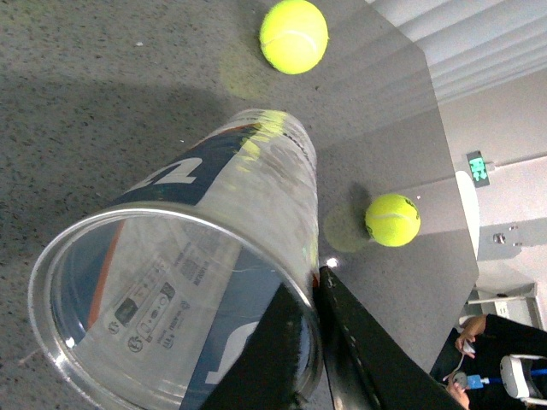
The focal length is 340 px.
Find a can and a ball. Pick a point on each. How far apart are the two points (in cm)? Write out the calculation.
Can: pixel (150, 294), depth ≈ 14.0 cm
Ball: pixel (293, 30), depth ≈ 30.9 cm
Difference across the image ≈ 21.0 cm
Depth difference = 30.9 − 14.0 = 16.9 cm
Distance = √(difference across the image² + depth difference²) = √(21.0² + 16.9²) = 27.0 cm
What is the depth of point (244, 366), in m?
0.062
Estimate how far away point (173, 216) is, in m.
0.077
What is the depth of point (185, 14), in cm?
27.5
